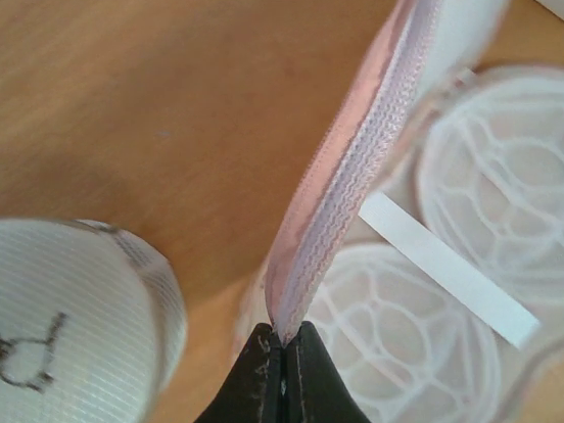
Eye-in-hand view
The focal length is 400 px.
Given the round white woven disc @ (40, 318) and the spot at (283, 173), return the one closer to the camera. round white woven disc @ (40, 318)
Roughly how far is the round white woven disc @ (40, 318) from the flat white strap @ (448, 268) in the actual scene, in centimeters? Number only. 25.1
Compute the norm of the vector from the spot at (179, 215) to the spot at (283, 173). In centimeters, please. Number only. 8.7
